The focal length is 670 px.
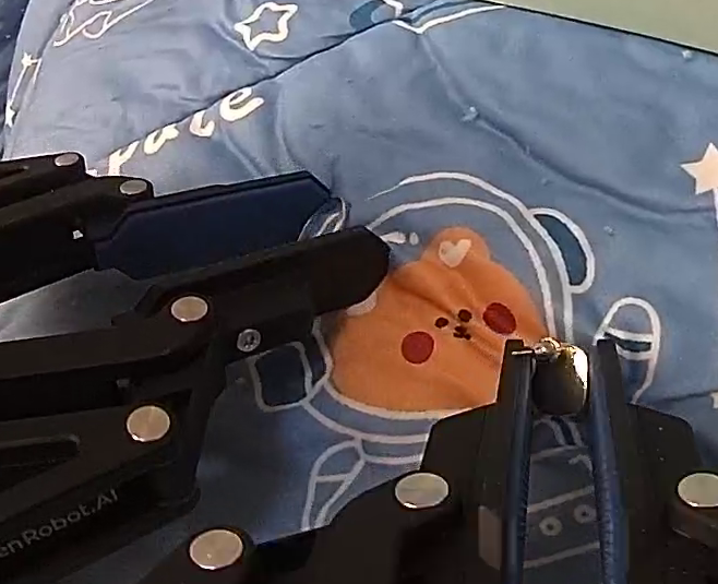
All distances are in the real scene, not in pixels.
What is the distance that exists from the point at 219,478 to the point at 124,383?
0.040m

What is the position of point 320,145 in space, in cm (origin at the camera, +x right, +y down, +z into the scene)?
(-1.1, -3.8, 17.5)

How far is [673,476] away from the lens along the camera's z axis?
0.083 meters

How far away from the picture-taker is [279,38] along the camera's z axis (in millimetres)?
204

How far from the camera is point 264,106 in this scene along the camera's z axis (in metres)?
0.191

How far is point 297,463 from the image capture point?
5.35 inches

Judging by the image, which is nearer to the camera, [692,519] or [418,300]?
[692,519]

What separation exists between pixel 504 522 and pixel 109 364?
67 mm

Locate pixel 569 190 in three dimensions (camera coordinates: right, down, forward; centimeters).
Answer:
(4.5, -2.2, 14.0)

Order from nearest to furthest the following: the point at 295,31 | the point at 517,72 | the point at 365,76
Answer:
the point at 517,72, the point at 365,76, the point at 295,31

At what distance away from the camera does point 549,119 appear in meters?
0.150

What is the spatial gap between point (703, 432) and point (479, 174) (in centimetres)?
7.7

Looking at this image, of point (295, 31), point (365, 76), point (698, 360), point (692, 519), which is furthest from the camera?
point (295, 31)

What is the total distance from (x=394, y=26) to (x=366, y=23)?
1.2cm

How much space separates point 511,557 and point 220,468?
0.081 metres

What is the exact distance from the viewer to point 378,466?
130mm

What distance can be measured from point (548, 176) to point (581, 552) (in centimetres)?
8.1

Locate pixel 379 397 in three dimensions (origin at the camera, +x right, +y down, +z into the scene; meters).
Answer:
(0.004, 0.022, 0.137)

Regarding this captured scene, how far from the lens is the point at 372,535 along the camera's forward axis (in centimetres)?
7.8

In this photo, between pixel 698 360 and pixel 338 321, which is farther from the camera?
pixel 338 321

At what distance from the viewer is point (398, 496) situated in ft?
0.279

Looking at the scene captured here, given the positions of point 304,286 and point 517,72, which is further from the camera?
point 517,72

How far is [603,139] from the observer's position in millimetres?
141
